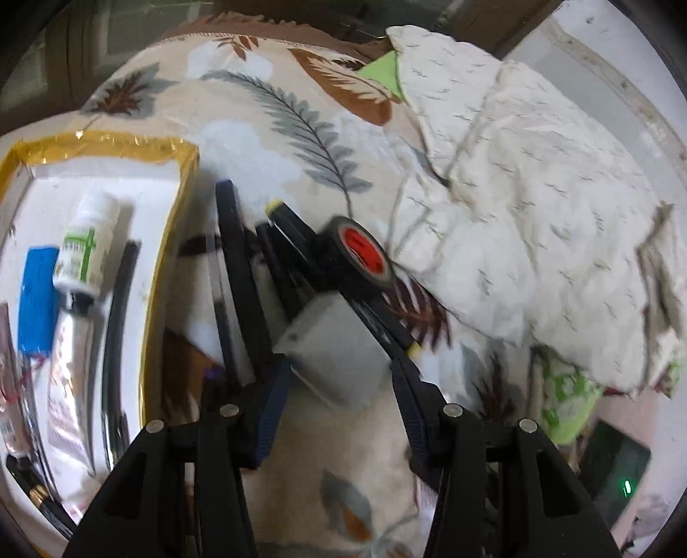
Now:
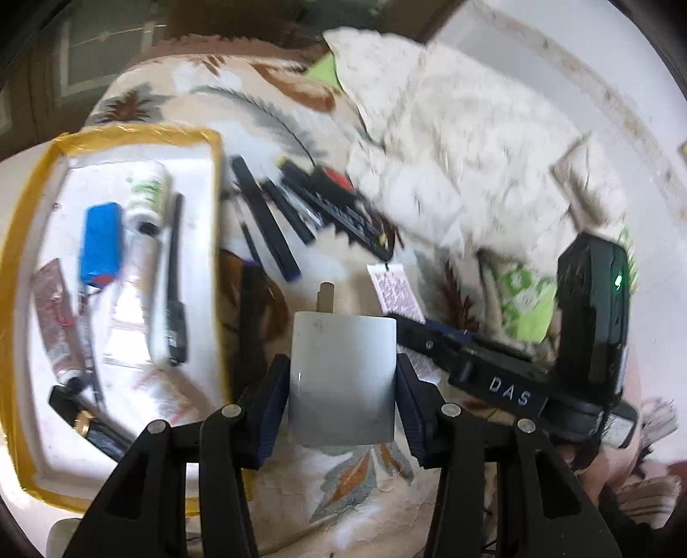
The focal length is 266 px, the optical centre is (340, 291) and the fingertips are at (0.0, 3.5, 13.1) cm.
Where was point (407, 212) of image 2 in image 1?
[466, 293]
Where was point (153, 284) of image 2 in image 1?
[88, 381]
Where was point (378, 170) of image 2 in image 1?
[437, 225]
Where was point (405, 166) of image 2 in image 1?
[476, 223]
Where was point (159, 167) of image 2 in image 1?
[105, 201]
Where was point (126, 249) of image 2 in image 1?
[55, 327]
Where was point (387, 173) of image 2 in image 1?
[449, 231]
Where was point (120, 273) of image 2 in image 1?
[52, 355]
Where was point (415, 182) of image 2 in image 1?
[486, 251]
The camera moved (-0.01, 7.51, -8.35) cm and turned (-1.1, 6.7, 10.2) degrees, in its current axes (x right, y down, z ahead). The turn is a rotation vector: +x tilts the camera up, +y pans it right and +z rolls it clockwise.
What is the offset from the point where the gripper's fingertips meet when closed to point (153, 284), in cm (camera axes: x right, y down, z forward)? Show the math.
Same point in image 1: (88, 381)
Lens distortion: too large to triangulate
Estimated depth ≈ 15.3 cm
Right of the camera ≈ -13.2 cm
Down from the camera ≈ -0.5 cm
From the fingertips = (right, down, depth) - fingertips = (-13.2, -0.5, 15.3) - (0.0, 3.5, 13.1) = (-13.2, -4.0, 2.2) cm
Between the fingers? no
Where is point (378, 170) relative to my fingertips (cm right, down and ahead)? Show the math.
Same point in image 1: (437, 225)
Lens distortion: too large to triangulate
Estimated depth ≈ 28.1 cm
Right of the camera ≈ 4.4 cm
Down from the camera ≈ -13.9 cm
From the fingertips = (right, down, depth) - fingertips = (4.4, -13.9, 28.1) - (0.0, 3.5, 13.1) = (4.4, -17.4, 15.0) cm
Between the fingers? no
